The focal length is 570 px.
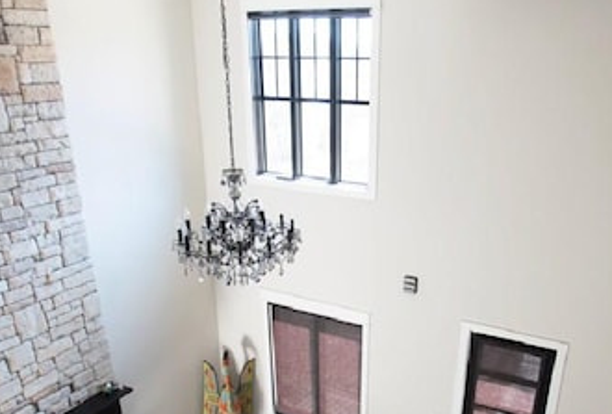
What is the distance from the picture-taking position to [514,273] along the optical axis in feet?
16.4

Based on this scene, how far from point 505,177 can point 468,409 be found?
2475mm

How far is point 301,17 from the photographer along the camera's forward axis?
5.83 metres

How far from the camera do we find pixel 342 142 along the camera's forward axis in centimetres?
594

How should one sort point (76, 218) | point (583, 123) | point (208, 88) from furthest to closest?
point (208, 88), point (76, 218), point (583, 123)

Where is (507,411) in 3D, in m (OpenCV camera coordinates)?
(2.05, 2.07, 5.42)

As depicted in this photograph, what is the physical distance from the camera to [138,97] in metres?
5.93

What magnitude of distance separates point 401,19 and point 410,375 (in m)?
3.51

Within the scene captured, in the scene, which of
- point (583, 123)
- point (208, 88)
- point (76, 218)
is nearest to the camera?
point (583, 123)

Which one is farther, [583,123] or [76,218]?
[76,218]

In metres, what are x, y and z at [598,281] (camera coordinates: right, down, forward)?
(2.50, 0.63, 4.62)

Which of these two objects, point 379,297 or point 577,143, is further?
point 379,297

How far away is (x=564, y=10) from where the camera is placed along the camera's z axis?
4.41 meters

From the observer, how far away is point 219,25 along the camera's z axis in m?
6.24

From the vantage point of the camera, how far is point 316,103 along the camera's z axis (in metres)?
6.02

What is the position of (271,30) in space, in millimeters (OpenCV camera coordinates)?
(-326, -1770, 6089)

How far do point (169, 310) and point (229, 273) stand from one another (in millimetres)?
2533

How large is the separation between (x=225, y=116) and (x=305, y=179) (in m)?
1.11

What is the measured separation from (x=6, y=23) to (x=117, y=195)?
1.72m

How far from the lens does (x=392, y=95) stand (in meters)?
5.30

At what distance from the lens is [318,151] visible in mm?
6149

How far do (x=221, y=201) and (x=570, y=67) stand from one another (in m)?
3.88
